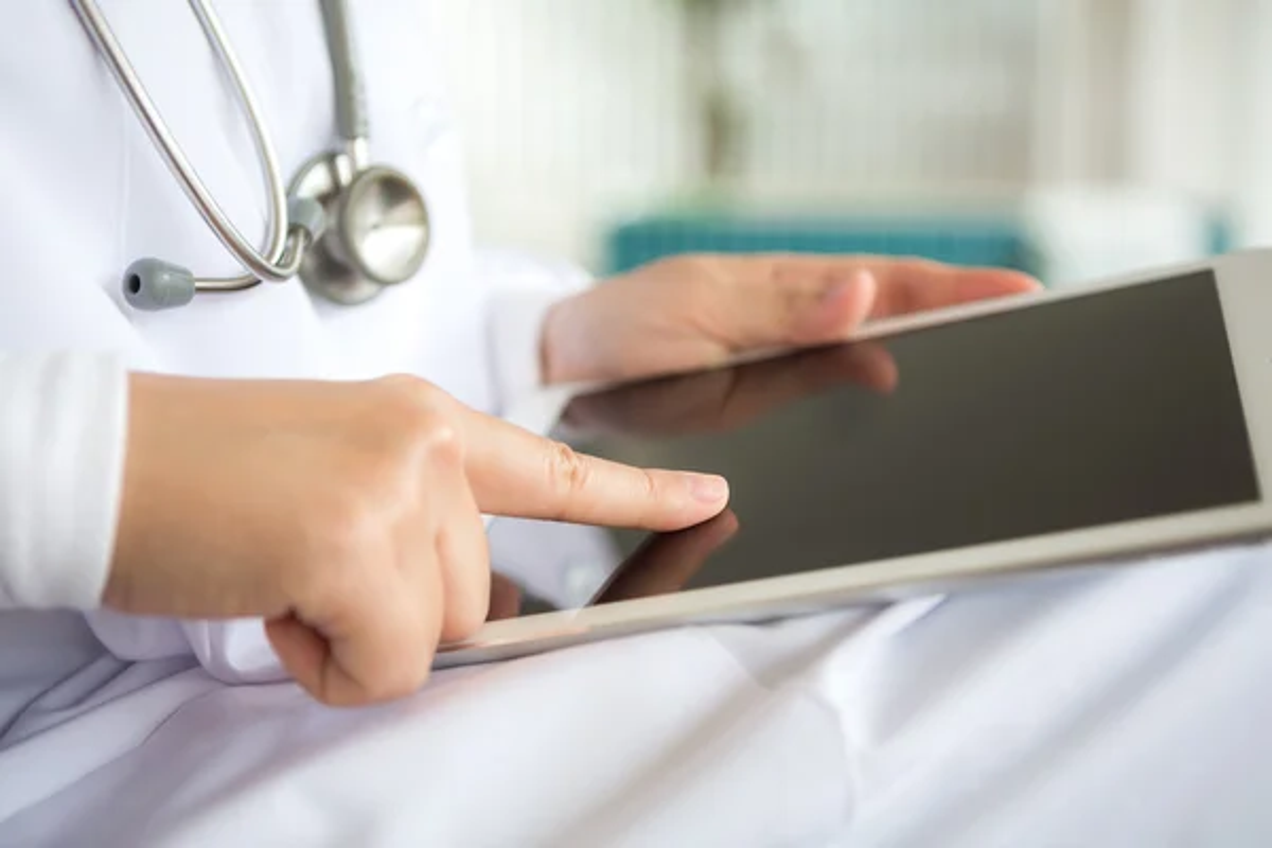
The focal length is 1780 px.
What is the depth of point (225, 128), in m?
0.528
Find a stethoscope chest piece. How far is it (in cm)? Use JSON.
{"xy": [361, 227], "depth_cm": 55.3}
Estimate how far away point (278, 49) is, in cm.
55.7
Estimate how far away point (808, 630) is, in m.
0.470
